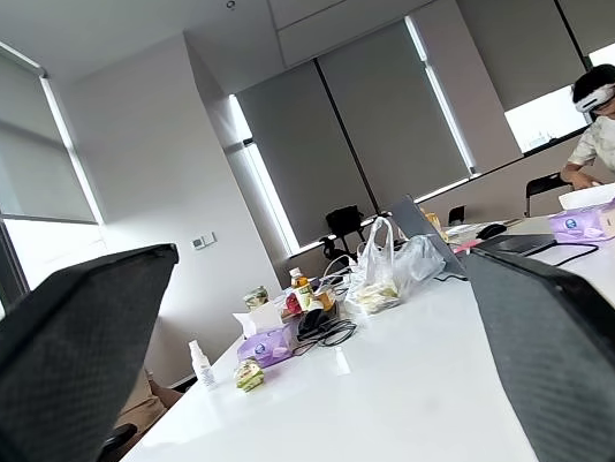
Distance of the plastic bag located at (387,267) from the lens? around 33.8 in
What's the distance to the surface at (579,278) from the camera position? around 2.4 in
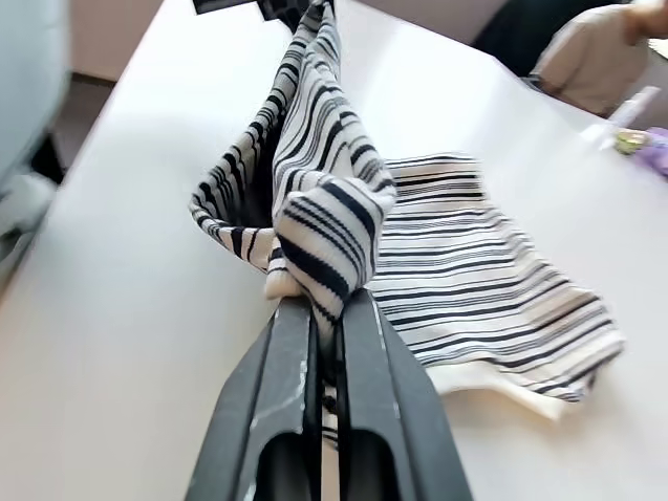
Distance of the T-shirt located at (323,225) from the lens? around 2.9 in
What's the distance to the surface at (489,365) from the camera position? around 7.8 in
